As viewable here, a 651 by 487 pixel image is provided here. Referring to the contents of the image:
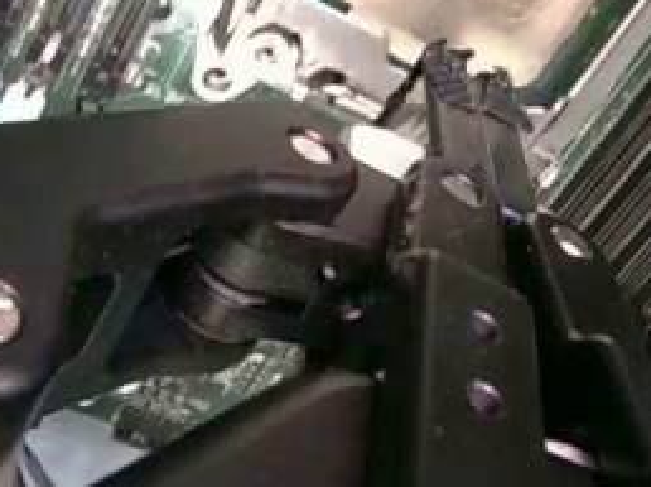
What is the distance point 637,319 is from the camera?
115 millimetres

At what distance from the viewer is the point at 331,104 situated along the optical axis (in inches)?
7.30

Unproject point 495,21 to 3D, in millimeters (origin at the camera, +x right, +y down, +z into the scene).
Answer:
(30, -39, 172)

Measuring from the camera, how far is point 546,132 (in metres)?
0.192

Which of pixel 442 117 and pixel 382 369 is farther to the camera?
pixel 442 117

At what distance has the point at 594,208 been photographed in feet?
0.664

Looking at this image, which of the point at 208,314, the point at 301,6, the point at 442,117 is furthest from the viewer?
the point at 301,6

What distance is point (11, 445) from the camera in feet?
0.240

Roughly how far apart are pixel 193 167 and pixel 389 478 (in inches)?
1.58

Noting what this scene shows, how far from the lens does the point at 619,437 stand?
9.0cm

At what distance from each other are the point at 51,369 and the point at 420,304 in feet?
0.113

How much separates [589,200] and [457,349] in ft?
0.401

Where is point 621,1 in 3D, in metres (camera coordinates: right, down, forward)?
(0.053, -0.043, 0.174)

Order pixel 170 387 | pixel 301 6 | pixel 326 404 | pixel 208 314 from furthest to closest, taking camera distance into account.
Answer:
pixel 170 387
pixel 301 6
pixel 208 314
pixel 326 404

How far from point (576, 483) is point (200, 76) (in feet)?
0.395

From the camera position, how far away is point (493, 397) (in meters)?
0.084

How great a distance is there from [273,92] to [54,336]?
122 mm

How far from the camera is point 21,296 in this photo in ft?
0.244

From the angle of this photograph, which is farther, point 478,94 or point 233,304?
point 478,94

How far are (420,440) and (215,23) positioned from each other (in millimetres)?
119

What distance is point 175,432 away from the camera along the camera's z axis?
0.244 metres

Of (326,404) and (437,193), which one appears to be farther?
(437,193)

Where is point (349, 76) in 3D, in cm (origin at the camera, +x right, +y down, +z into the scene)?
(0.5, -3.1, 18.2)
